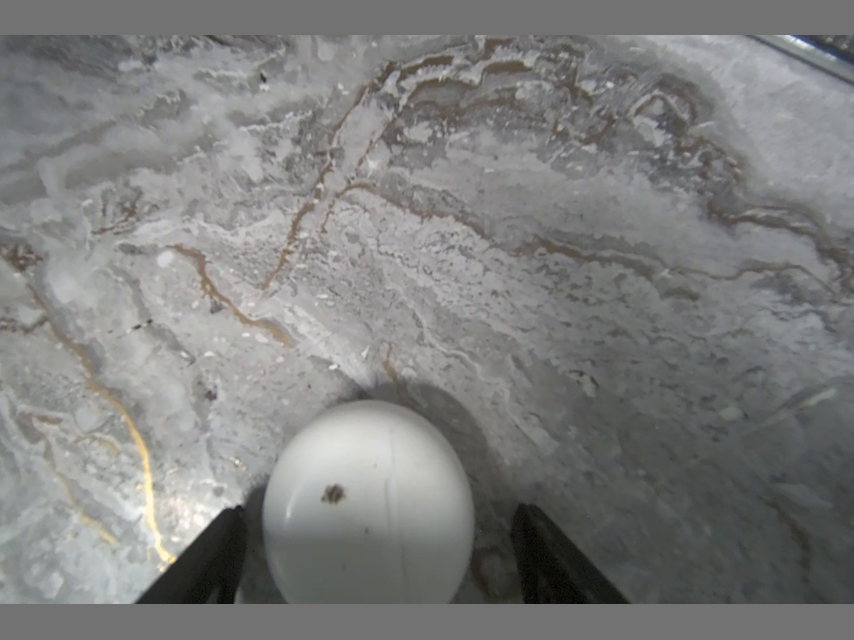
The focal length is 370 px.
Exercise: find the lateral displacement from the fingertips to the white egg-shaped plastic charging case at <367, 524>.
0.002 meters to the left, roughly.
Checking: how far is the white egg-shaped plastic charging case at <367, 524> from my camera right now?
It's about 0.080 meters away.
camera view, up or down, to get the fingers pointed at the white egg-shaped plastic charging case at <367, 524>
Go up.
